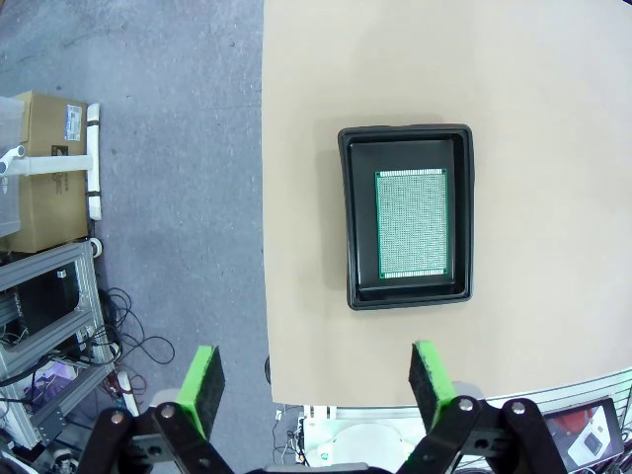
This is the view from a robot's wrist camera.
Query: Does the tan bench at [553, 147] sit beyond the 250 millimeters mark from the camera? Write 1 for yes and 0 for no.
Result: 1
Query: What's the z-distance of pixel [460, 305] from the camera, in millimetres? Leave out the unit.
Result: 400
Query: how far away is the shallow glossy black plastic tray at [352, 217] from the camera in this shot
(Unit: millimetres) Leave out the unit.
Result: 353
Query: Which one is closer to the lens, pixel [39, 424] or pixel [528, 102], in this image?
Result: pixel [528, 102]
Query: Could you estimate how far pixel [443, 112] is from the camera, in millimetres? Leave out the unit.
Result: 356
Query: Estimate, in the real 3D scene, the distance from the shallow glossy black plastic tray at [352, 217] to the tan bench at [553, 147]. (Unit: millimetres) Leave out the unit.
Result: 266
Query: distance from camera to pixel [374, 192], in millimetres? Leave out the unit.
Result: 377
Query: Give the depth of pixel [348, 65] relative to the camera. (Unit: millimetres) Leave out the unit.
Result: 352
